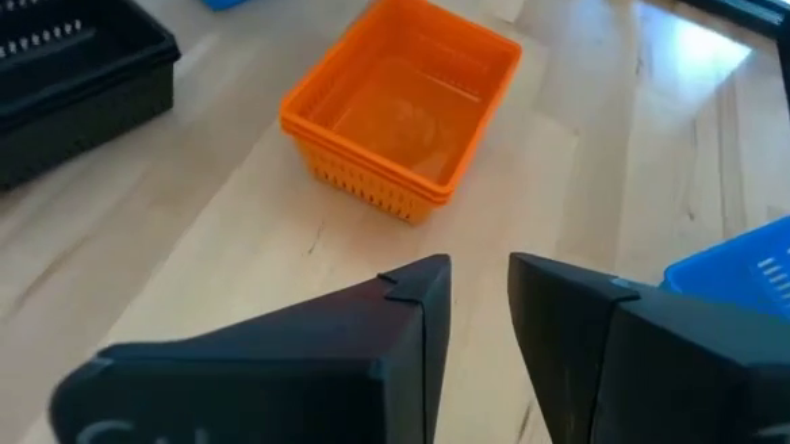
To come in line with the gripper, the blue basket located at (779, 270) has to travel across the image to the left.
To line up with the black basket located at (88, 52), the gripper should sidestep left.
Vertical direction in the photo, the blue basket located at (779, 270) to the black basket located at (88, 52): up.
